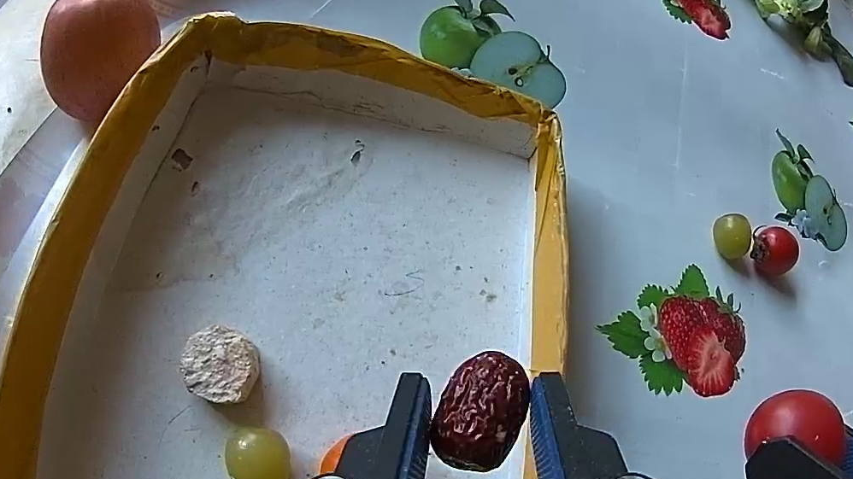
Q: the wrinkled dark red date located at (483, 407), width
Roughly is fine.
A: I'd put it at 20 mm.
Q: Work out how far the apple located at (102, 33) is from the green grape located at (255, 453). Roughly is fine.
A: roughly 198 mm
